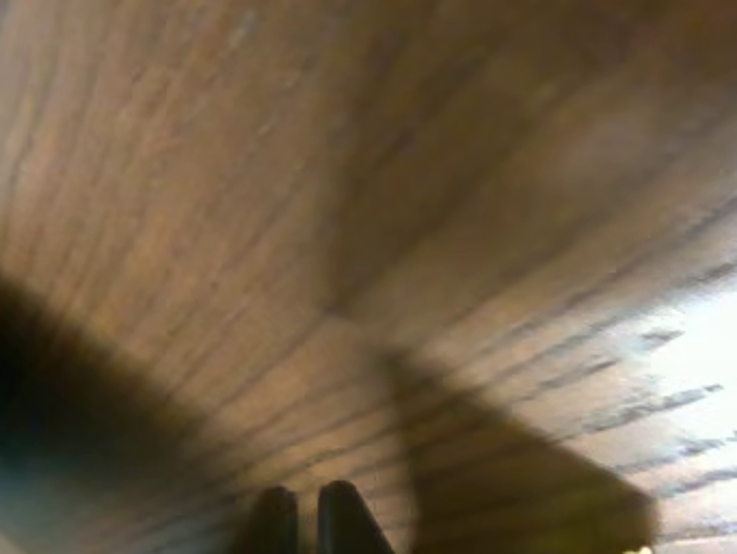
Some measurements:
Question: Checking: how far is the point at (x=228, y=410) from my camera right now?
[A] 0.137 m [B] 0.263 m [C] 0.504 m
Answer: A

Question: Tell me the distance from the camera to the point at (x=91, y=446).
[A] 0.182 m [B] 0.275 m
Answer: A

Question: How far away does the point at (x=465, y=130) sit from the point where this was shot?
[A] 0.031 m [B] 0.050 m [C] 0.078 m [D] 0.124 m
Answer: C

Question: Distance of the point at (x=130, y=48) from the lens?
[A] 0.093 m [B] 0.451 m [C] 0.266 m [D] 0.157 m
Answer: A

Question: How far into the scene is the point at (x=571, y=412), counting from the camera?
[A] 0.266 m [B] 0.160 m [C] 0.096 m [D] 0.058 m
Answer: C

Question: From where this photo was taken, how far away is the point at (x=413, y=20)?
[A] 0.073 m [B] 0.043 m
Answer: A

